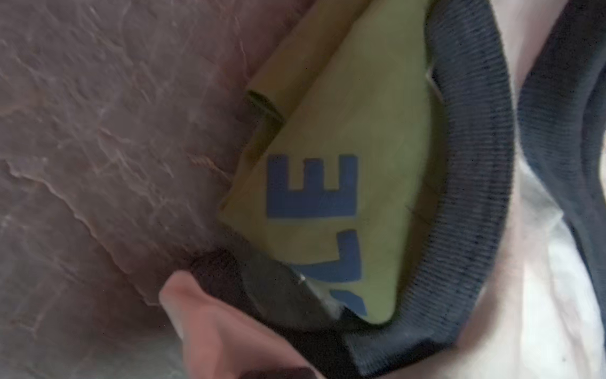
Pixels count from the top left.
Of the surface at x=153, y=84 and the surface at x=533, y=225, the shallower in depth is the surface at x=153, y=84.
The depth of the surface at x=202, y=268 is 107 mm.
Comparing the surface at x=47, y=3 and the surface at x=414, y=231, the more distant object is the surface at x=414, y=231.
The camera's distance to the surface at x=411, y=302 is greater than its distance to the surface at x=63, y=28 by 24 mm.
